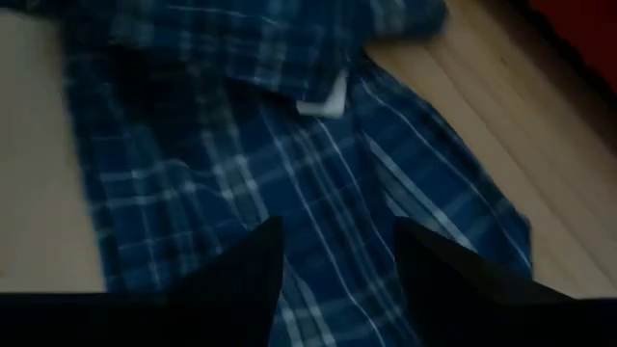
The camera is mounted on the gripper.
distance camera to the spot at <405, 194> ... 218 mm
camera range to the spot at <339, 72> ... 228 mm
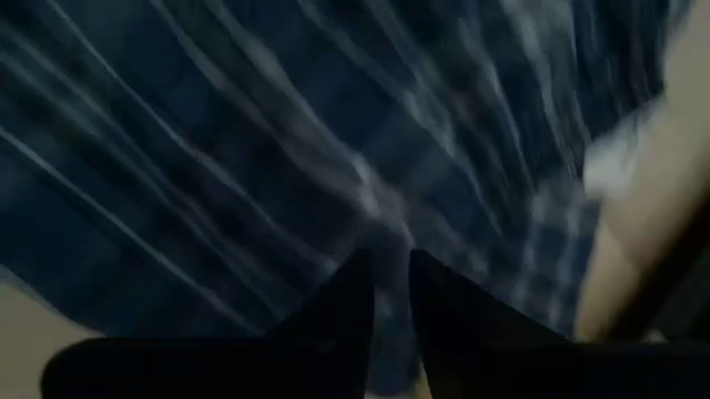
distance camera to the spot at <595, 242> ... 201 mm
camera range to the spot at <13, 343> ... 126 mm
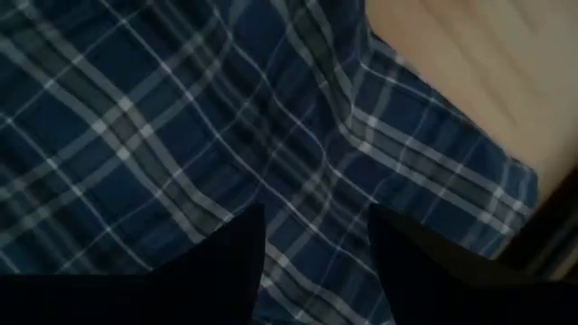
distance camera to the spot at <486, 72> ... 196 mm
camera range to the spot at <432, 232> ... 80 mm
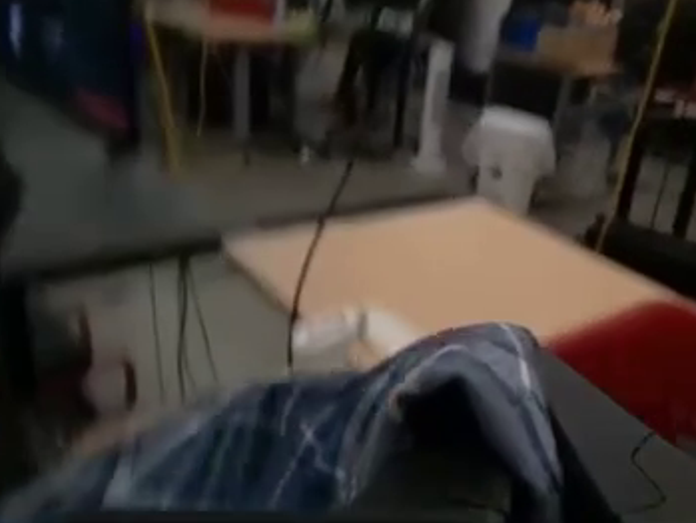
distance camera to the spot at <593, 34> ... 3497 mm
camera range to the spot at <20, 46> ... 1202 mm
